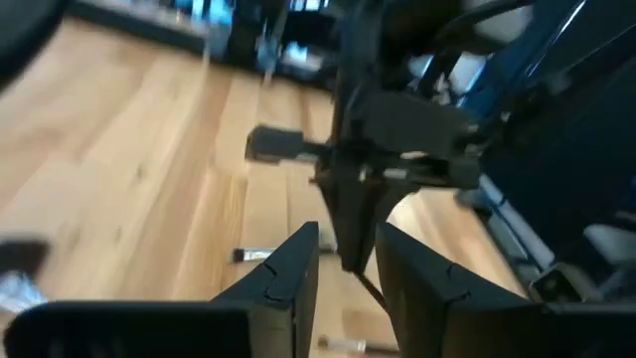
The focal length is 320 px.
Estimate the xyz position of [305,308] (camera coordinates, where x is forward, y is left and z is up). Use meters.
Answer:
(0.074, 0.003, -0.029)

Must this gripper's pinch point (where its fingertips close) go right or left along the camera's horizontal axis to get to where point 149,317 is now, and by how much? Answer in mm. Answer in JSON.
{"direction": "left", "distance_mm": 29}

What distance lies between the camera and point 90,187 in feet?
0.90

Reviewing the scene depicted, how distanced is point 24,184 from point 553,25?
2.80 m

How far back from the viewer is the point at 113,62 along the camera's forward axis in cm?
44.4

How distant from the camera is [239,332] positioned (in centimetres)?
3.6

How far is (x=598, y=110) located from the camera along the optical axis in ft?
6.07

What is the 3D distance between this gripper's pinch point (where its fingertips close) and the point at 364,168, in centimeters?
13.3

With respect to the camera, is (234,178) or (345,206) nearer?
(345,206)

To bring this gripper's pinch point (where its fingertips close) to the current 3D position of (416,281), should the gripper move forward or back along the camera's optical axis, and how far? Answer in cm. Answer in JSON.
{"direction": "back", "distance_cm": 3.6}

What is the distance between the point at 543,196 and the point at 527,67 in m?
0.93

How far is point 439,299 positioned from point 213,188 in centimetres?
29.3

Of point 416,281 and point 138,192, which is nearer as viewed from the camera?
point 416,281

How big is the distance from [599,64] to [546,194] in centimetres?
180.6

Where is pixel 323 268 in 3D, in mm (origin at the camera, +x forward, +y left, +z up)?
(293, -3, -78)

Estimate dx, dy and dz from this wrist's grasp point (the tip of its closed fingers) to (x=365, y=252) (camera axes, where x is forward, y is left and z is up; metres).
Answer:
(0.141, -0.025, -0.035)

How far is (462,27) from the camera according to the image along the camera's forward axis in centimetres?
18.2

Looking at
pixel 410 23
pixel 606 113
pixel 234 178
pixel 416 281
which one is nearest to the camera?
pixel 416 281

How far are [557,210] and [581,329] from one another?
244.1 centimetres

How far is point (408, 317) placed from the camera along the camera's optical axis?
7.8cm

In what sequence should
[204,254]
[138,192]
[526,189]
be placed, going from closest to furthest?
[204,254], [138,192], [526,189]

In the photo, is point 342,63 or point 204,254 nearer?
point 342,63

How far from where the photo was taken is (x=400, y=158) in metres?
0.25

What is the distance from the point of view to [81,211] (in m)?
0.25

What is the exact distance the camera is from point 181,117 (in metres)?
0.40

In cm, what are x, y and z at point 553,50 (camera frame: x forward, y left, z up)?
(210.3, -153.9, 87.1)

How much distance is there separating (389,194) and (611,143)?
7.206 feet
